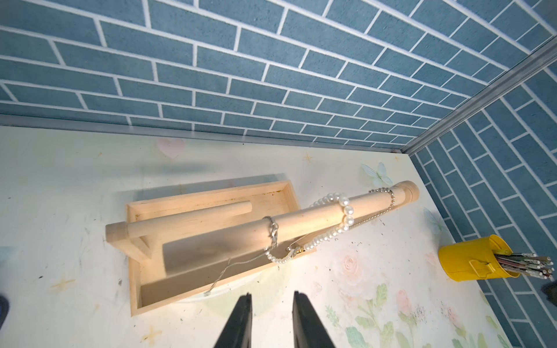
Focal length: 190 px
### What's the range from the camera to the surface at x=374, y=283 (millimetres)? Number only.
439

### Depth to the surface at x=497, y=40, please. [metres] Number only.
0.41

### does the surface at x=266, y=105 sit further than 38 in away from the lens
no

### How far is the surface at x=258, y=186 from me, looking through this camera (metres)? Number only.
0.40

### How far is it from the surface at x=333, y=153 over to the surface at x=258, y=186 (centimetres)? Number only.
29

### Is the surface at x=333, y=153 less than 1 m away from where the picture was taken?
yes

